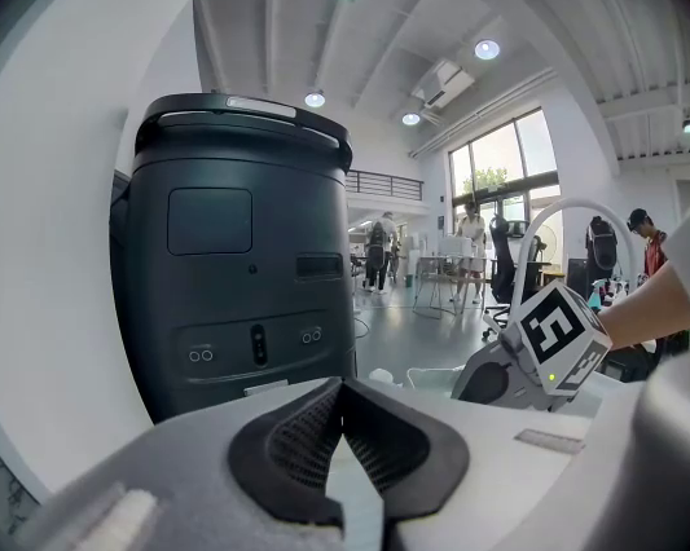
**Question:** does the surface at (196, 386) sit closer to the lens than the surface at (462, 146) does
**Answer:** yes

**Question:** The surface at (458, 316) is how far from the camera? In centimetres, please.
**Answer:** 235

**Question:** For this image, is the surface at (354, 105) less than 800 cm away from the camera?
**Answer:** yes

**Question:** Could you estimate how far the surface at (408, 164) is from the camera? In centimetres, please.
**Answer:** 619

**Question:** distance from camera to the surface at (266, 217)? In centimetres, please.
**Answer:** 36

